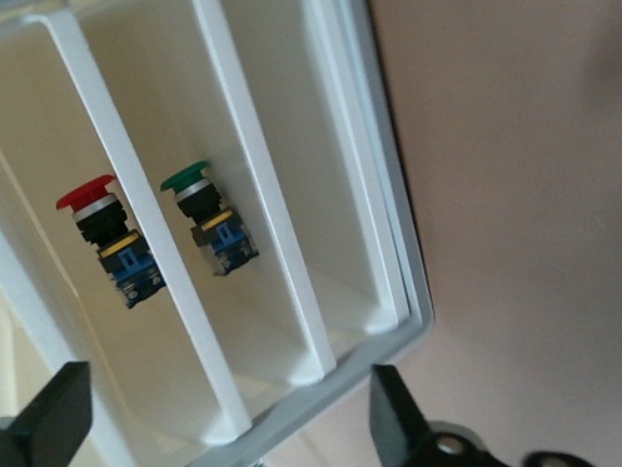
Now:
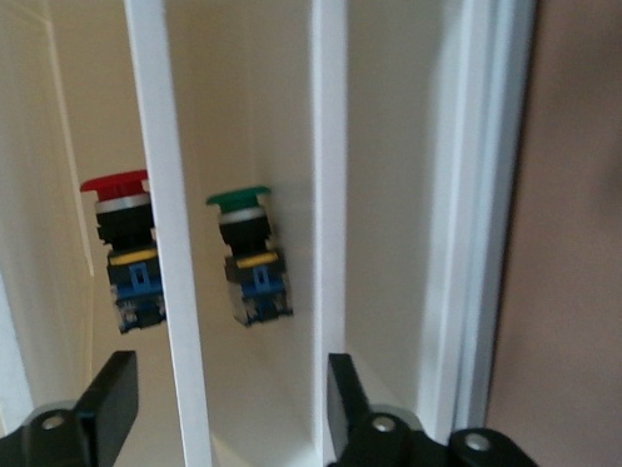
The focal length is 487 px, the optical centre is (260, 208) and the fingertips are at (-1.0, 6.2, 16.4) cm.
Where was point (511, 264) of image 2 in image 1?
[405, 159]
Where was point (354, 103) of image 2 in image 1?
[253, 72]
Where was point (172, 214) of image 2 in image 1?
[142, 196]
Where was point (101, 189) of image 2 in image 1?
[74, 202]
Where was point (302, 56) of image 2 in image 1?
[199, 48]
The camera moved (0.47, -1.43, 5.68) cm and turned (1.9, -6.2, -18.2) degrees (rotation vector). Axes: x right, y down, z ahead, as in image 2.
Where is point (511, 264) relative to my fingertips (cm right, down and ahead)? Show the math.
Match in image 1: (405, 159)
Lens distortion: small
Without the rotation = (405, 159) rotated by (-1.9, 6.2, 18.2) degrees = (469, 231)
Shift in x = 469 − 511 = -42 px
Pixels from centre = 469 − 260 = 209 px
Depth = (focal length × move right − pixels from centre × move ahead) ÷ shift = (487 × 0.47 − 209 × 5.68) ÷ (-42) = (228.89 − 1187.12) ÷ (-42) = -958.23 ÷ (-42) = 22.8 cm
Right of the camera = (x − centre x) × depth ÷ focal length = (511 − 260) × 22.8 ÷ 487 = 11.8 cm
Down from the camera = (y − centre y) × depth ÷ focal length = (264 − 208) × 22.8 ÷ 487 = 2.6 cm
Offset = (right, down, depth) − fingertips = (11.8, 2.6, 22.8) − (-1.0, 6.2, 16.4) = (12.8, -3.6, 6.4) cm
Would the fingertips close on that exact spot? no
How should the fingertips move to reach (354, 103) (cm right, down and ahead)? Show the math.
Match in image 1: (253, 72)
Lens distortion: small
Without the rotation = (253, 72) rotated by (-1.9, 6.2, 18.2) degrees = (345, 101)
Shift in x = 345 − 354 = -9 px, too small to triangulate
Estimated depth ≈ 28.6 cm
Right of the camera = (x − centre x) × depth ÷ focal length = (354 − 260) × 28.6 ÷ 487 = 5.5 cm
Down from the camera = (y − centre y) × depth ÷ focal length = (103 − 208) × 28.6 ÷ 487 = -6.2 cm
Offset = (right, down, depth) − fingertips = (5.5, -6.2, 28.6) − (-1.0, 6.2, 16.4) = (6.5, -12.4, 12.2) cm
Would the fingertips close on that exact spot? no
